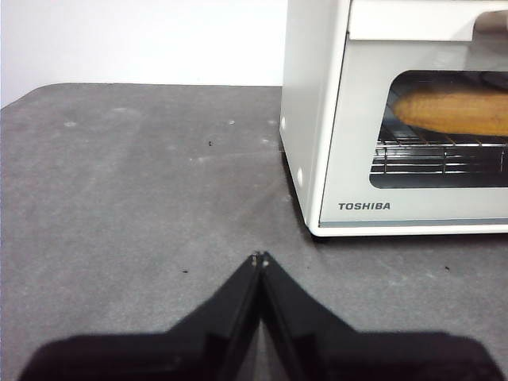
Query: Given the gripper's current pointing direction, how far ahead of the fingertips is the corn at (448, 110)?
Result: Approx. 14.3 cm.
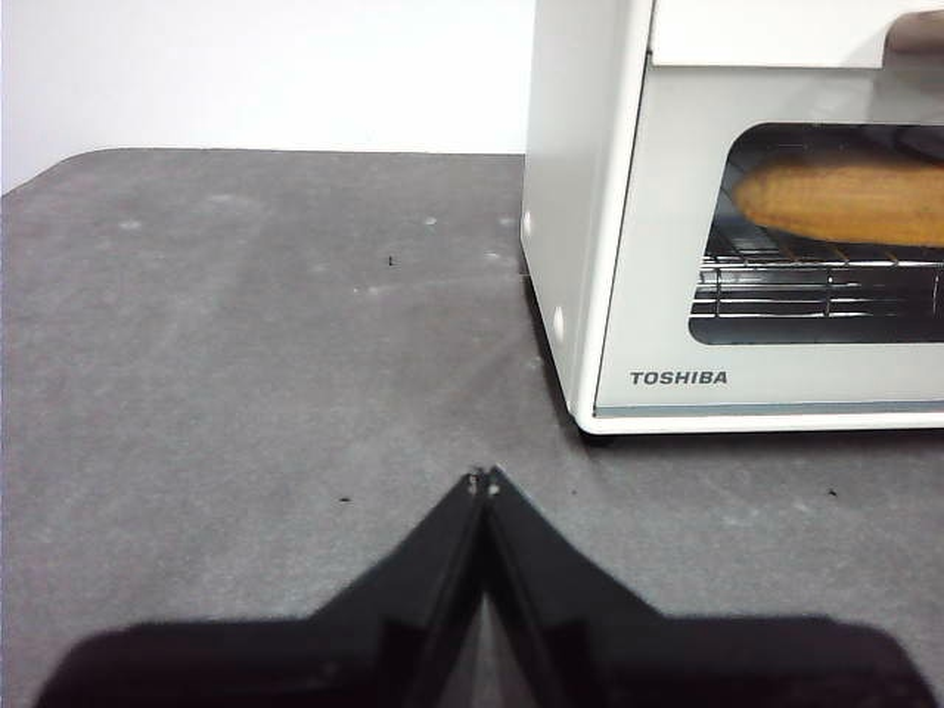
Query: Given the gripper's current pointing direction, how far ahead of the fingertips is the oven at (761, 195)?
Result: Approx. 14.2 cm.
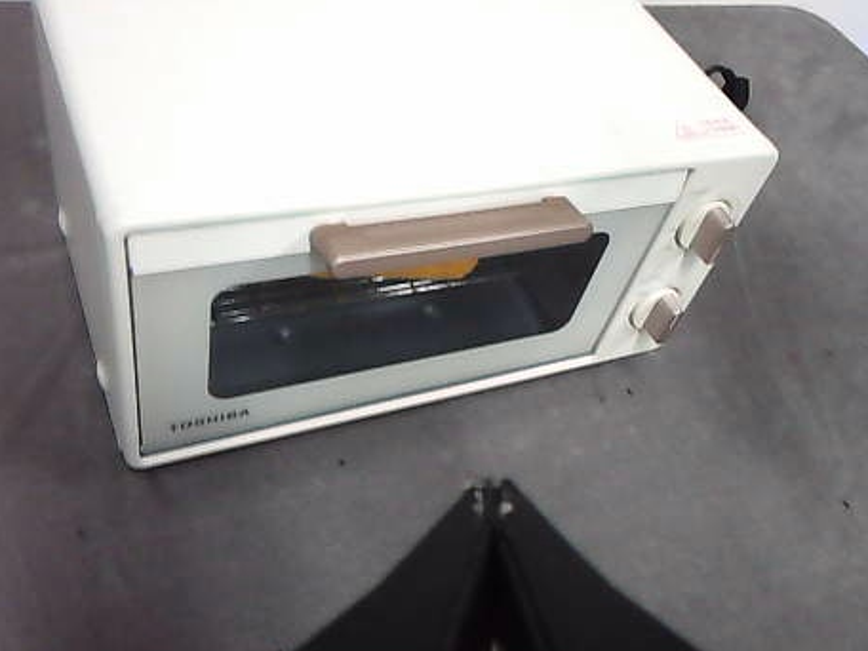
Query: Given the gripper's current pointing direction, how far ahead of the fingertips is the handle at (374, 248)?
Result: Approx. 25.5 cm.
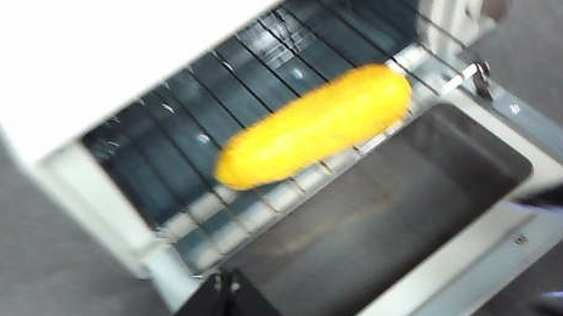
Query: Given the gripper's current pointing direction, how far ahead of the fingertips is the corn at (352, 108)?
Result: Approx. 25.6 cm.
